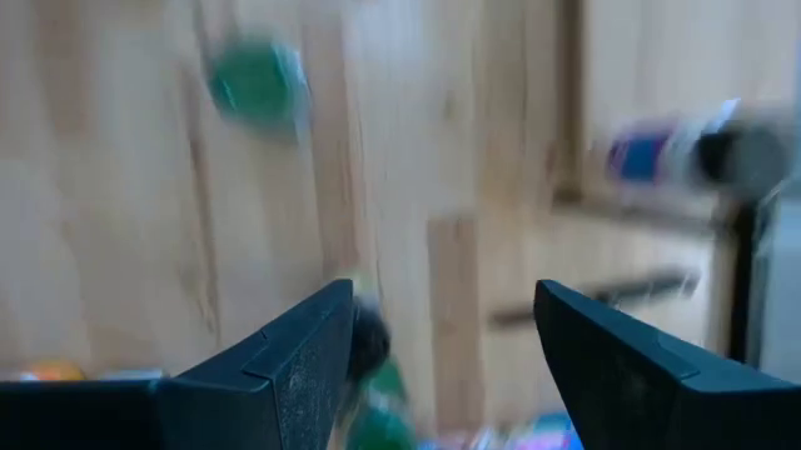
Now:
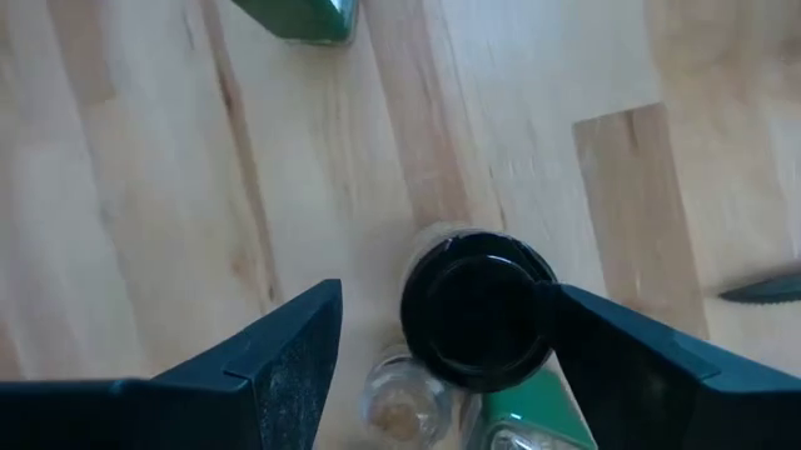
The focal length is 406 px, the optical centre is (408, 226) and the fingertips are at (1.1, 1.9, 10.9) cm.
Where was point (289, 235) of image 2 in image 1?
[231, 262]
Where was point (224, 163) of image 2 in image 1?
[184, 199]
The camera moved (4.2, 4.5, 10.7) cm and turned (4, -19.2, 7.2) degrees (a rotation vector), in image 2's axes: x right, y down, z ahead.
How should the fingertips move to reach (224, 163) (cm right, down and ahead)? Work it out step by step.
Same point in image 1: (184, 199)
Lens distortion: small
Without the rotation = (184, 199) rotated by (-4, 19.2, -7.2) degrees = (339, 246)
Parallax in x = 339 - 224 = 115 px
Pixels from centre = 339 - 408 = -69 px
Depth = (focal length · move right - pixels from centre · move ahead) / parallax = (406 · 4.2 - (-69) · 10.7) / 115 = (1705.2 - (-738.3)) / 115 = 2443.5 / 115 = 21.2 cm
Right of the camera = (x - centre x) · depth / focal length = (224 - 408) · 21.2 / 406 = -9.6 cm
Down from the camera = (y - centre y) · depth / focal length = (163 - 226) · 21.2 / 406 = -3.3 cm
Offset = (right, down, depth) - fingertips = (-9.6, -3.3, 21.2) - (1.1, 1.9, 10.9) = (-10.7, -5.2, 10.3) cm
Would closing now pinch that exact spot? no
